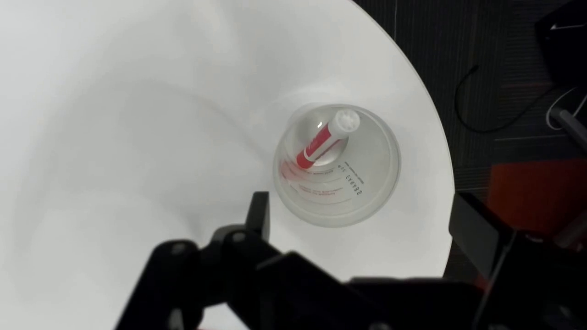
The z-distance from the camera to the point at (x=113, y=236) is 14.3 inches.
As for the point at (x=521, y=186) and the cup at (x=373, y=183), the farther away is the point at (x=521, y=186).
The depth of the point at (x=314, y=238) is 15.0 inches.
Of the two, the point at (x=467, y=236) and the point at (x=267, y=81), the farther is the point at (x=267, y=81).
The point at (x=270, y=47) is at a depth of 12.4 inches.
